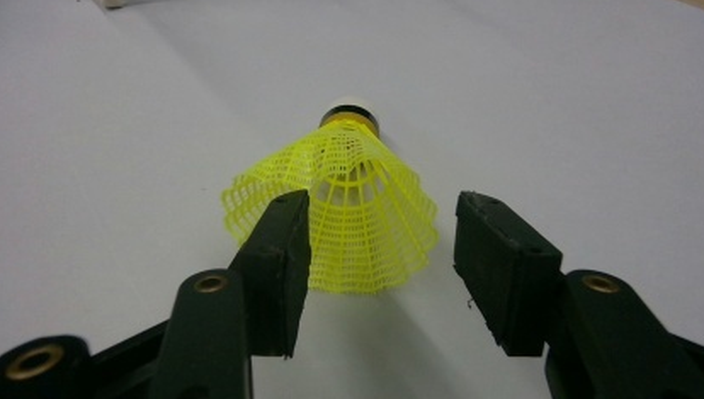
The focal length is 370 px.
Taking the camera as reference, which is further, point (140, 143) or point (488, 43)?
point (488, 43)

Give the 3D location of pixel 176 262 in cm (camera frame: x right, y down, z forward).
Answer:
(-6.6, 2.4, 13.9)

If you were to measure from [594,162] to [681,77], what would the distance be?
0.098m

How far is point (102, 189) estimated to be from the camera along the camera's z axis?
0.516 feet

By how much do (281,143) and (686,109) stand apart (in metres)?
0.211

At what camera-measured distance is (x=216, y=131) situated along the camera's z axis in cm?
17.8

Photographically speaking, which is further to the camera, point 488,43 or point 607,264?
point 488,43

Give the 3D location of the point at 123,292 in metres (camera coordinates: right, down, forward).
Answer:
(-0.082, 0.033, 0.132)

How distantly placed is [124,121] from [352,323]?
149 mm

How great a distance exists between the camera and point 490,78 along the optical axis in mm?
205

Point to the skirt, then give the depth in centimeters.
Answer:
(351, 218), 11.6 centimeters

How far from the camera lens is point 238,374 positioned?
0.160ft

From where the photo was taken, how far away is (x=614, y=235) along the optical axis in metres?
0.149

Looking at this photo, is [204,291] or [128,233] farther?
[128,233]

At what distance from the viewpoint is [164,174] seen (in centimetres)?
16.3

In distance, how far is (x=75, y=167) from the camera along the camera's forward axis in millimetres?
164

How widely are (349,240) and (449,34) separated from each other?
0.564ft

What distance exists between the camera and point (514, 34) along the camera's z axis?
0.232 meters
